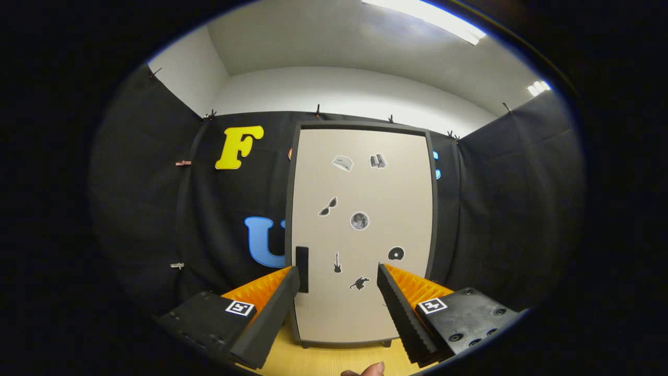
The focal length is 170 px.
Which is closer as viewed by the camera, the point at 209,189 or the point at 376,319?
the point at 376,319

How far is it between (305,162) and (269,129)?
27.09 inches

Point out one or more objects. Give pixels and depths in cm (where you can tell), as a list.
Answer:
- cabinet [360, 235]: 36.7 cm
- table [323, 360]

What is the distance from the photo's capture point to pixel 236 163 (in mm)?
813

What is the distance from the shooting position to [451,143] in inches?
38.23

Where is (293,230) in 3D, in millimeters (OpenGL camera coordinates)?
(-100, -91, -364)

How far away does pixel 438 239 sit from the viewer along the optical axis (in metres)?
0.833

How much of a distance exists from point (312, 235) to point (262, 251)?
57.9 cm

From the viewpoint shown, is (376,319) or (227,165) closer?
(376,319)

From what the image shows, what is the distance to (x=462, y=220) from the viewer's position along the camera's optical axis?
851 mm

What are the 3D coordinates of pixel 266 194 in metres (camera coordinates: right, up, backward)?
(-0.372, 0.005, -0.829)

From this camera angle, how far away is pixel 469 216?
2.691 feet

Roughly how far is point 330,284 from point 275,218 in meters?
0.567

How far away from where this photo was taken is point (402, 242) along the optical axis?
36.6 centimetres

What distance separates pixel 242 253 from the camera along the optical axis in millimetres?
753

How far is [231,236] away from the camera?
0.755 m

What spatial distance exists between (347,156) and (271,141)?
0.667 m
